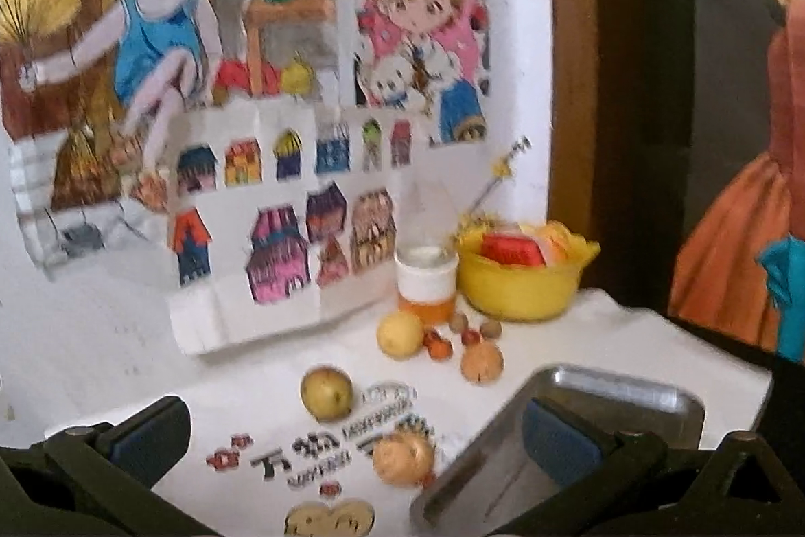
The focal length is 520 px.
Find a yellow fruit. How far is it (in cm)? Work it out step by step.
Location: (399, 334)
Edge pixels: (394, 359), (406, 311)
Size in pixels = √((406 - 394)² + (359 - 311)²) = 49 px
Real size ≈ 5.9 cm
Distance from the camera = focal length × real size / size in pixels = 520 × 5.9 / 49 = 62.6 cm
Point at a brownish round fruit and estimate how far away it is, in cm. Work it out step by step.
Location: (403, 459)
Edge pixels: (372, 458), (434, 458)
Size in pixels = 434 - 372 = 62 px
Real size ≈ 5.1 cm
Distance from the camera = focal length × real size / size in pixels = 520 × 5.1 / 62 = 42.8 cm
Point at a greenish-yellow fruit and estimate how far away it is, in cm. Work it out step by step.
Location: (327, 392)
Edge pixels: (322, 366), (332, 422)
Size in pixels = √((332 - 322)² + (422 - 366)²) = 57 px
Real size ≈ 5.6 cm
Distance from the camera = focal length × real size / size in pixels = 520 × 5.6 / 57 = 51.1 cm
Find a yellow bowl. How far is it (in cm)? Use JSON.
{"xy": [519, 279], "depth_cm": 63.1}
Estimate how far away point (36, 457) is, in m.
0.07
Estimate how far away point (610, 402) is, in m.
0.50
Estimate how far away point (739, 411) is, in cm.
45.3
